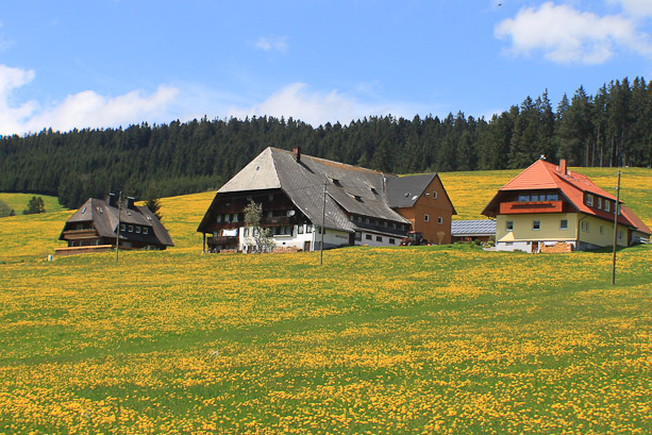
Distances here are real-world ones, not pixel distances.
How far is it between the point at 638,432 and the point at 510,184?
55.0 m

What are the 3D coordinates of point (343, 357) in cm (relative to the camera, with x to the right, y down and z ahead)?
(64, 525, 2935)

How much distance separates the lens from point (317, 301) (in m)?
44.8

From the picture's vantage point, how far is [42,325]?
131 ft

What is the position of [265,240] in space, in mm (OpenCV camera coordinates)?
(-6138, 2399, 79808)

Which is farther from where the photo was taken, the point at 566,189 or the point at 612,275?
the point at 566,189

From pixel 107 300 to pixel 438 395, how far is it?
29.4 m

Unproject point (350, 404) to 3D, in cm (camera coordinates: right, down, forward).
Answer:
(71, 540, 2261)

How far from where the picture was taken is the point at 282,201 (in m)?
79.5

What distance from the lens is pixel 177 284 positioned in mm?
53431

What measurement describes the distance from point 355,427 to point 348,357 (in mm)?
9003

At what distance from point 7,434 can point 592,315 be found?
2708 centimetres

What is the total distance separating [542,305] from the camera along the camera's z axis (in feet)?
135

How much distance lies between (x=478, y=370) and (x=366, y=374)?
3.71m

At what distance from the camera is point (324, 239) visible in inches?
3095

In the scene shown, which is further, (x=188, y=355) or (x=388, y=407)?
(x=188, y=355)

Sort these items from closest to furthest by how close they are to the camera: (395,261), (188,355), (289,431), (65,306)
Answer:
(289,431), (188,355), (65,306), (395,261)

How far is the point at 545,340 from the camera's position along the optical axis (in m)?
30.7

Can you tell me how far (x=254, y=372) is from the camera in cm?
2732

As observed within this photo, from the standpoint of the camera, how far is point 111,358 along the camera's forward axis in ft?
103

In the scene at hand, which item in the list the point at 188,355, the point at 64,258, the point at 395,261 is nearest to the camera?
the point at 188,355

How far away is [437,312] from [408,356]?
12367 millimetres
